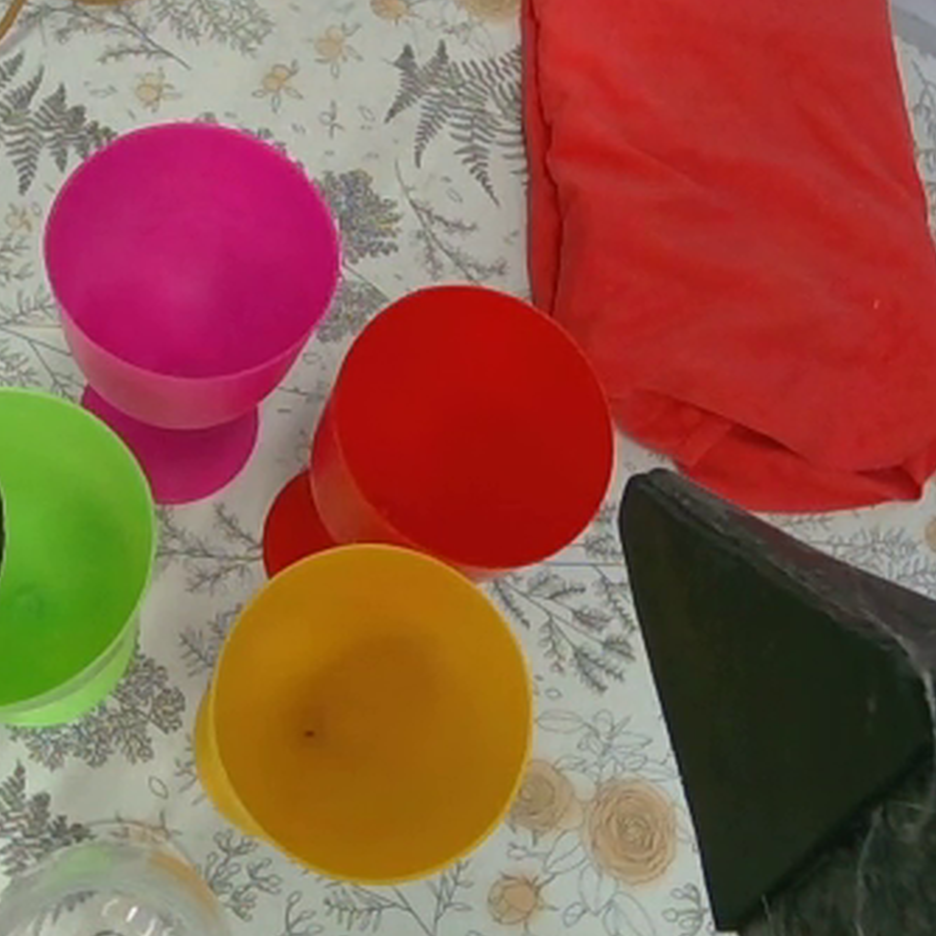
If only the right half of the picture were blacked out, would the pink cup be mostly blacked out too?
no
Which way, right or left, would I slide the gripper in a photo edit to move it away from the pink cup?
right
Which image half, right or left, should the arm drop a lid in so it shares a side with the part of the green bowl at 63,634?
left
